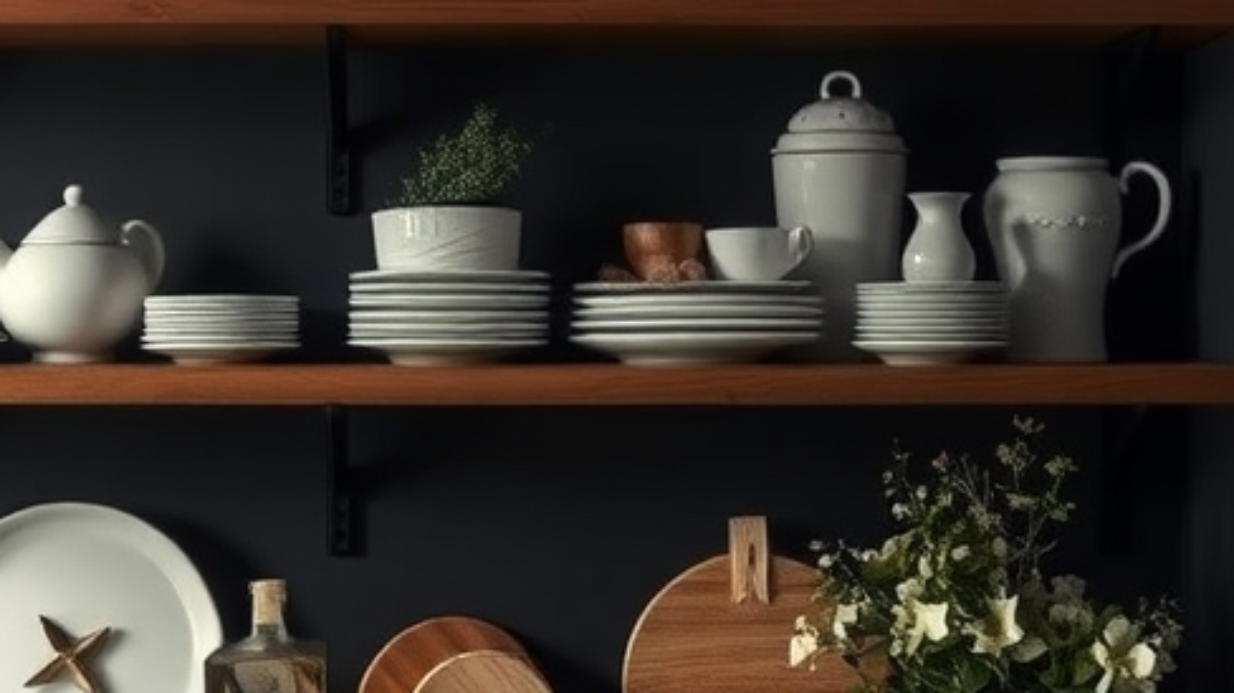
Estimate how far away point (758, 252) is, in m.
3.217
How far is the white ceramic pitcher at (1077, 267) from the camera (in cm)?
327.5
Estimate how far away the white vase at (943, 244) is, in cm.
323.0
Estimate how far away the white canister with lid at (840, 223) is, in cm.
328.3
